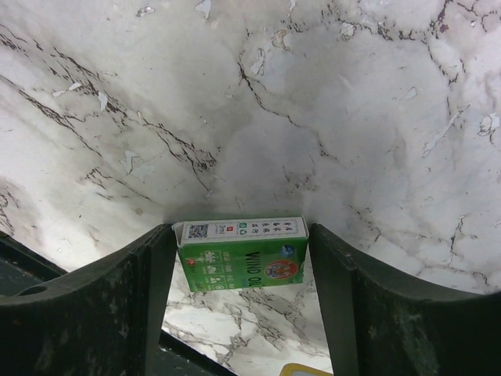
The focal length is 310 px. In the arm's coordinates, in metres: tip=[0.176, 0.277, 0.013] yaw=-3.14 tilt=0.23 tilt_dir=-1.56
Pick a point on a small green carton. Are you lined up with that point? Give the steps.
Small green carton: at (236, 254)
Going straight down, the gripper lands at: (240, 230)
Offset right in the image ≈ -0.002 m
Offset up in the image ≈ 0.003 m
Image right, in the arm's axes = (cos(yaw), sin(yaw)) = (cos(-3.14), sin(-3.14)) = (-1.000, -0.002)
Image up, in the arm's axes = (-sin(yaw), cos(yaw)) = (0.002, -1.000)
Move = offset right × image right + offset up × image up = -0.002 × (-1.000, -0.002) + 0.003 × (0.002, -1.000) = (0.002, -0.003) m
Target = tip + move = (0.176, 0.277) + (0.002, -0.003) = (0.178, 0.274) m
Distance to move = √(0.002² + (-0.003)²) = 0.004 m
Lined up (within 0.02 m)? 0.004 < 0.02, so yes
